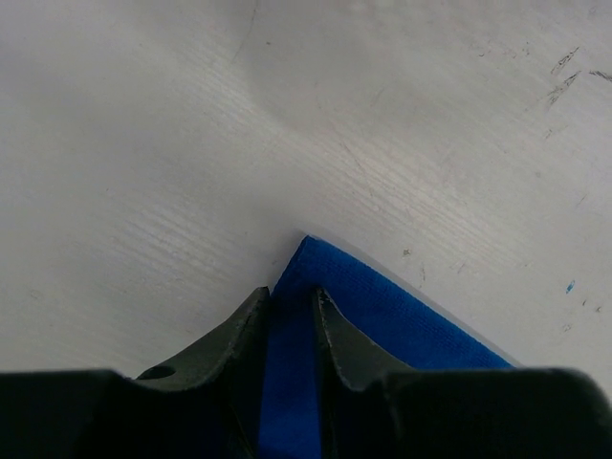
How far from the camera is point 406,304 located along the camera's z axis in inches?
6.26

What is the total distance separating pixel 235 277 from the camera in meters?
0.15

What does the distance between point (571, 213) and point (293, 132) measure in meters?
0.12

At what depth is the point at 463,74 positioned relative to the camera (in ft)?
0.48

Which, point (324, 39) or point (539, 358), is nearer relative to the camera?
point (324, 39)

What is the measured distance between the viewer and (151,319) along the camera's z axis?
6.15 inches

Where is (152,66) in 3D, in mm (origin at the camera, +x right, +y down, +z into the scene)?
(-60, -63, 140)

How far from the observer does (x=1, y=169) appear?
0.14 m

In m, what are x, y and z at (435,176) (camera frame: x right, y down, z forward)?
(0.051, -0.023, 0.153)

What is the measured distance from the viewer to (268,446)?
0.549ft

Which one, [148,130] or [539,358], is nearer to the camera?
[148,130]

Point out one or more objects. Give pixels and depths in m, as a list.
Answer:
- royal blue cloth towel (382, 320): 0.160 m

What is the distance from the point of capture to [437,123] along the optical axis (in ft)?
0.49

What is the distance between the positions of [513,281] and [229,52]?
152 millimetres

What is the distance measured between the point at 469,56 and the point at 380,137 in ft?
0.15

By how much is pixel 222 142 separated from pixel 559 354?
6.97 inches

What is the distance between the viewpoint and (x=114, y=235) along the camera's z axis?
0.15 meters
